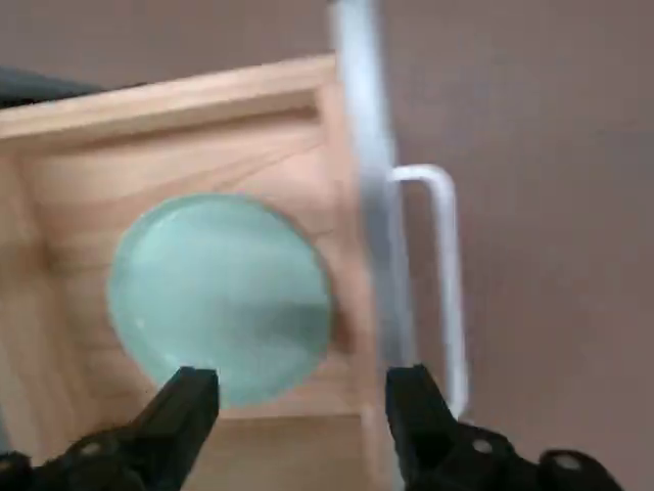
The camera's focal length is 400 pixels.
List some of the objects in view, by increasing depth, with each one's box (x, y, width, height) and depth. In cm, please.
- wooden drawer: [0, 56, 387, 434], 31.9 cm
- light green plate: [107, 194, 225, 212], 32.2 cm

